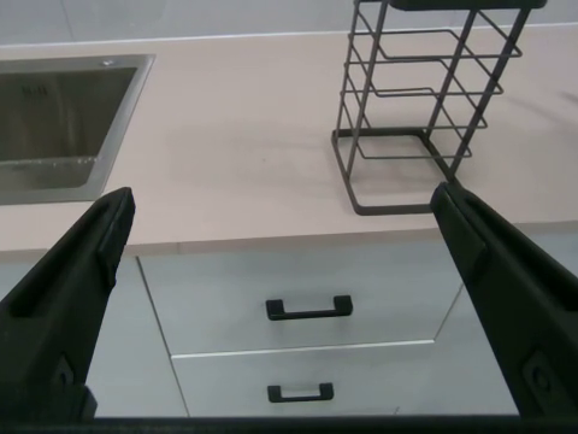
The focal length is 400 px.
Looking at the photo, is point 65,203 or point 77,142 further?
point 77,142

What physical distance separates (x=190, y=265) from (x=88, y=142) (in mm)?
453

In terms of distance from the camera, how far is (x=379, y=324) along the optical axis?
19.82 inches

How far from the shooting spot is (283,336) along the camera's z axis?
49.0cm

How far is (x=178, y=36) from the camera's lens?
79.2cm

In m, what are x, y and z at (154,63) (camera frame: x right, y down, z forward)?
(-0.243, -0.278, 0.699)

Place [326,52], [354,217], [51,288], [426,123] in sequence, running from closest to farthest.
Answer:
[51,288], [354,217], [426,123], [326,52]

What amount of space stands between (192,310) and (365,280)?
0.192m

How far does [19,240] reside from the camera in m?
0.352

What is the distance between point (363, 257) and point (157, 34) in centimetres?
65.2

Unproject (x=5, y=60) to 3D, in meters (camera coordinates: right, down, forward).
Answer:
(-0.520, -0.286, 0.684)

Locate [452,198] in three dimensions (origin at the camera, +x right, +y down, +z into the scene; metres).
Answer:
(0.049, -0.006, 0.123)

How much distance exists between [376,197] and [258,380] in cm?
32.1

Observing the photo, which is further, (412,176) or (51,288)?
(412,176)

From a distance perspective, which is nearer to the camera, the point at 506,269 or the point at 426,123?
the point at 506,269

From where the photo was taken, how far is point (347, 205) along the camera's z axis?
407 mm

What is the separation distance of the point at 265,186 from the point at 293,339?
20.0cm

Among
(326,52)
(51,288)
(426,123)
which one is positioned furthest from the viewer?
(326,52)

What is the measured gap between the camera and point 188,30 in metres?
0.792

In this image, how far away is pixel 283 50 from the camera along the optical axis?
75.6cm

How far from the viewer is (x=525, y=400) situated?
0.089m

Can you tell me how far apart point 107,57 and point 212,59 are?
7.79 inches

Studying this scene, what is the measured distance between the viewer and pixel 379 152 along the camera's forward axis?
0.479 m
